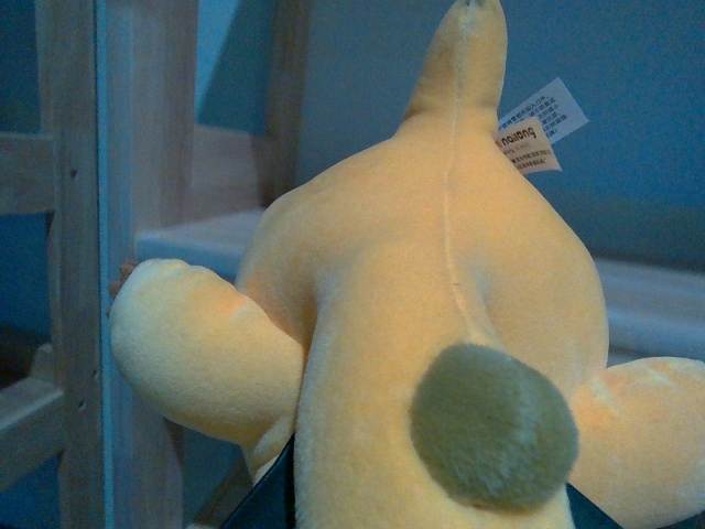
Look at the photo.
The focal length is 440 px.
[INFO] farther from camera (point (x=483, y=21) vs point (x=635, y=478)): Point (x=483, y=21).
[INFO] front-most of point (x=449, y=513), point (x=301, y=246): Point (x=449, y=513).
[INFO] farther object (point (x=684, y=371) | point (x=499, y=53)): Point (x=499, y=53).
[INFO] spatial distance point (x=680, y=477) to point (x=635, y=478): 0.011 metres.
[INFO] depth to point (x=680, y=477): 0.106 metres.
[INFO] dist point (x=684, y=371) to point (x=449, y=513): 0.102 metres.
[INFO] Distance (point (x=499, y=53), point (x=301, y=246)): 0.093 metres.
